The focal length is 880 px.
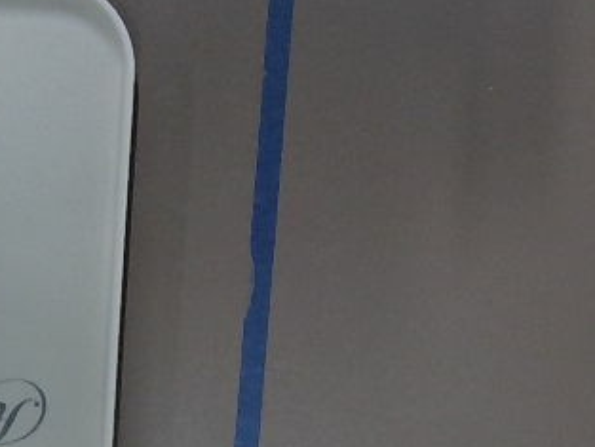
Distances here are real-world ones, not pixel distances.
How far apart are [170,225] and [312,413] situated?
98 mm

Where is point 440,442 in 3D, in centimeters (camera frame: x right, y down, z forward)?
(6.0, 9.1, 36.2)

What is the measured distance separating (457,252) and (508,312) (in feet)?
0.109

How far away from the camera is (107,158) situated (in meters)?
0.354

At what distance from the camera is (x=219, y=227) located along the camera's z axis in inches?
14.08

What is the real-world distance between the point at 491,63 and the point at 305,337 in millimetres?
134

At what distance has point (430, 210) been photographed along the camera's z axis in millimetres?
361

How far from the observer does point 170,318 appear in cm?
35.7

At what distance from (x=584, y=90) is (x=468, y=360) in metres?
0.119

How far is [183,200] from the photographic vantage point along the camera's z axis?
357 mm

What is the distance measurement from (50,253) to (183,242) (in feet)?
0.177

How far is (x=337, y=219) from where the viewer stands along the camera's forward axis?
359 millimetres

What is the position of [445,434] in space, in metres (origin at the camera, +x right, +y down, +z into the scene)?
(0.062, 0.088, 0.362)

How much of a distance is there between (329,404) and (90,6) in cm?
18.6

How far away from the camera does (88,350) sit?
13.96 inches

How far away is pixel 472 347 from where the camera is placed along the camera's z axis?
362mm

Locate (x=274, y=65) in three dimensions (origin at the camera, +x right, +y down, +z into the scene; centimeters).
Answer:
(-0.9, -6.3, 35.8)

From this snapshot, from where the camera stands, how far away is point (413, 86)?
35.9 cm
